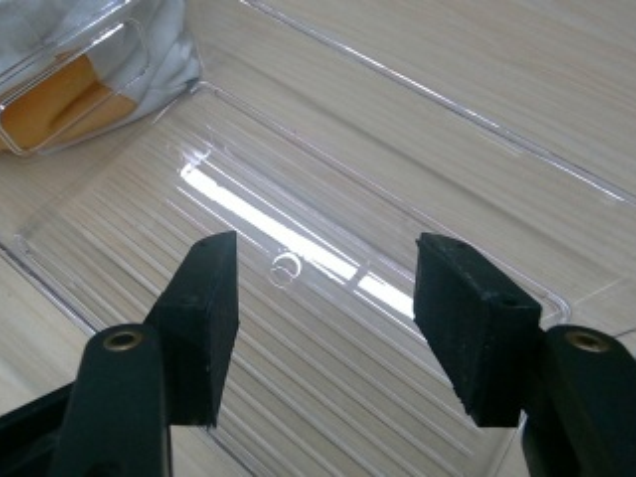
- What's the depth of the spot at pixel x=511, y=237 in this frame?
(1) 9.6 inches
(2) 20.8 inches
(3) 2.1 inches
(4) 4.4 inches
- (1)
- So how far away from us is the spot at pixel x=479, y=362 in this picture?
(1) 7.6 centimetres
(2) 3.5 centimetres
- (1)
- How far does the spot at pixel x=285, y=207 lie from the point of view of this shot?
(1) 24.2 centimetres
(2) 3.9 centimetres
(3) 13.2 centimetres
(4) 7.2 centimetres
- (1)
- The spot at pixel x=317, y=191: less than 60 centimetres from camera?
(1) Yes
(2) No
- (1)
